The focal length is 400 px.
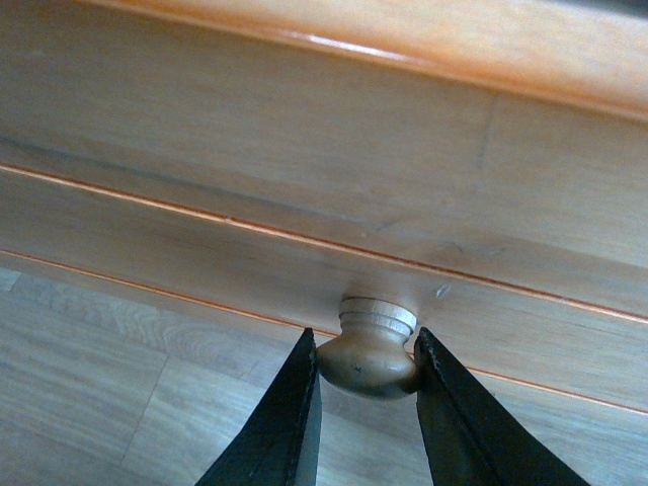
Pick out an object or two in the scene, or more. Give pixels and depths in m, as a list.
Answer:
- round drawer knob (370, 348): 0.085 m

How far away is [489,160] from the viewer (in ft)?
0.17

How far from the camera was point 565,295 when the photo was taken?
0.230 ft

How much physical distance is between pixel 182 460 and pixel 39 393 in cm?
15.6

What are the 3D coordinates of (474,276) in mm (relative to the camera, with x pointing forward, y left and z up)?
(73, -27, -5)

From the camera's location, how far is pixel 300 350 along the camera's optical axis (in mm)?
81

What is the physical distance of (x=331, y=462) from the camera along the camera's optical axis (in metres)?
0.38

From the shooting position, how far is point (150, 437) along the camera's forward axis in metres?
0.38

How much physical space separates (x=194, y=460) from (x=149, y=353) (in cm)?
11.5

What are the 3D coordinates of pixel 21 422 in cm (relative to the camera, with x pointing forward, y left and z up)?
(37.7, 28.6, -16.5)

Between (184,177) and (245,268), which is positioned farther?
(245,268)

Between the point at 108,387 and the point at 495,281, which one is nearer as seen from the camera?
the point at 495,281

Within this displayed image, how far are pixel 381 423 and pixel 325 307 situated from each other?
1.093ft

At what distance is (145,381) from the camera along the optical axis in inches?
15.81

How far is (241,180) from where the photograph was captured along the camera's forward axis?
2.51 inches

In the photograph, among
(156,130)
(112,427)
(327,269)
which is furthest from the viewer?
(112,427)

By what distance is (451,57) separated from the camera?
0.04 metres

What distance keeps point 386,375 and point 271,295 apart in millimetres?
35
